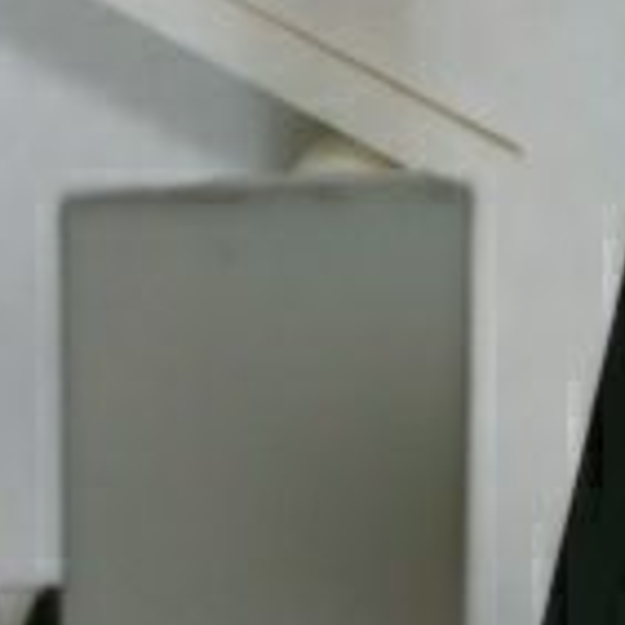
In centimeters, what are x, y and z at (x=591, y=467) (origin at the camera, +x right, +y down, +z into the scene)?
(6.3, 2.0, 15.8)

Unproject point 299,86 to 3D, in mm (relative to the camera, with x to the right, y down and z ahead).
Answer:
(-2, -23, 126)

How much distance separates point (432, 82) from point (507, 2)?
15 millimetres

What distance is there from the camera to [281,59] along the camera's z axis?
0.412 ft

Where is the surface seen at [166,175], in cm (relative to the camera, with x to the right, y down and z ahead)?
(-3.3, -1.7, 15.7)

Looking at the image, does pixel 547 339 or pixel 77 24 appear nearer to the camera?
pixel 547 339

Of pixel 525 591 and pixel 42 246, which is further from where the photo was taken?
pixel 42 246

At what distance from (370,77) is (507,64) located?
2.4 centimetres

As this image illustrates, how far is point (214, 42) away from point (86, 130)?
4.5cm

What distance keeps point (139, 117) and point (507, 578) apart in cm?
9.5

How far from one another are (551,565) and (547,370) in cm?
2.2

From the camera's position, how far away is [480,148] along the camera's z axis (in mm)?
124

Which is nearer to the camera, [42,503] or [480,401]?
[480,401]

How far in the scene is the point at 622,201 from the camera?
0.123 m

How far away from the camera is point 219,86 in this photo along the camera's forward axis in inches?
6.01

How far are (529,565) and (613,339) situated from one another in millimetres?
39

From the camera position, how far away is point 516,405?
13.2 centimetres

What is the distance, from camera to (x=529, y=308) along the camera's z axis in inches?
5.05

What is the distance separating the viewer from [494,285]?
128 millimetres

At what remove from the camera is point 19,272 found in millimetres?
163

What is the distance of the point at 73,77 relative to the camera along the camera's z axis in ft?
0.508
